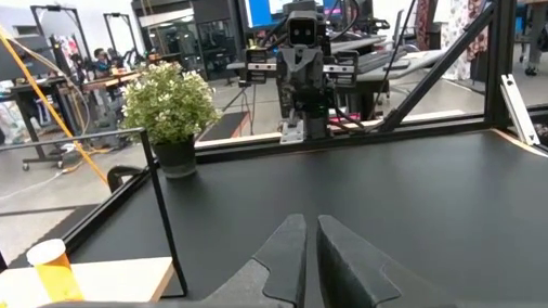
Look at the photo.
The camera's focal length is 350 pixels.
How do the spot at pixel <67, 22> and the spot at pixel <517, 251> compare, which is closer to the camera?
The spot at pixel <517, 251>
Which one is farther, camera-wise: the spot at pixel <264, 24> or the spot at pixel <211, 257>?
The spot at pixel <264, 24>
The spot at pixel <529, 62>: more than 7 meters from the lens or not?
No
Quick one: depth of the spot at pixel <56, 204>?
Around 3.06 meters
